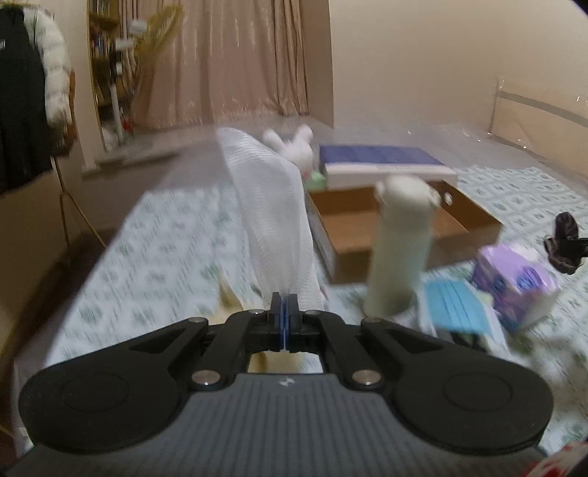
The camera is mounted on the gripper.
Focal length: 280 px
Can you tell how far pixel (487,306) is from the camera? (Unit: centimetres) Number only.
Answer: 23.5
Pixel (365,53) nearer to the lens than pixel (257,183)?
Answer: no
depth of pixel (143,261)
(Unit: centimetres) Number only.
Answer: 45.0
ok so pixel (169,147) and pixel (148,288), which one is further away from the camera in this shot
Answer: pixel (169,147)
Could you estimate how far pixel (51,242) is from the camera? (Unit: centimetres) Number only.
Answer: 108.1
Pixel (257,183) from pixel (143,261), distance? (Unit: centimetres) Number only.
Answer: 39.3
